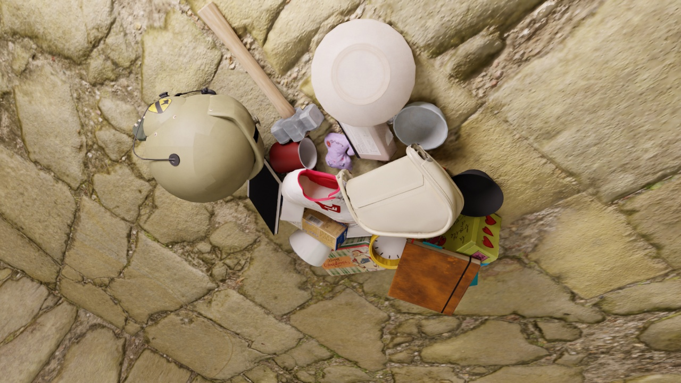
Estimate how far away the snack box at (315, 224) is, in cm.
123.4
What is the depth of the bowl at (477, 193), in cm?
101.4
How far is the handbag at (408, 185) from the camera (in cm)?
100.3
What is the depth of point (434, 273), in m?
1.103
